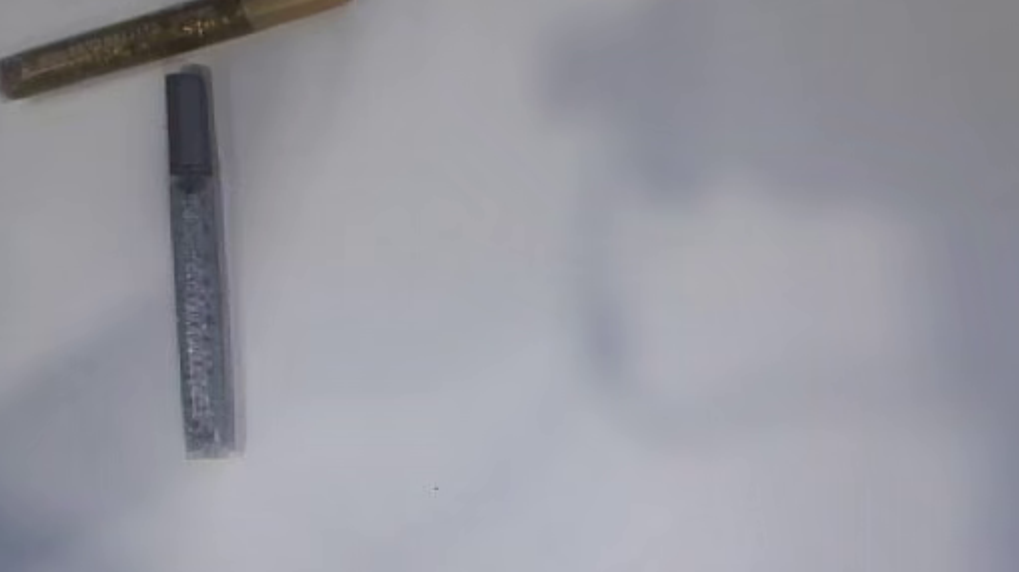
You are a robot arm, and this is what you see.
Distance (the silver tube located at (203, 289), the gold tube located at (169, 35)) (centimetres): 8.4
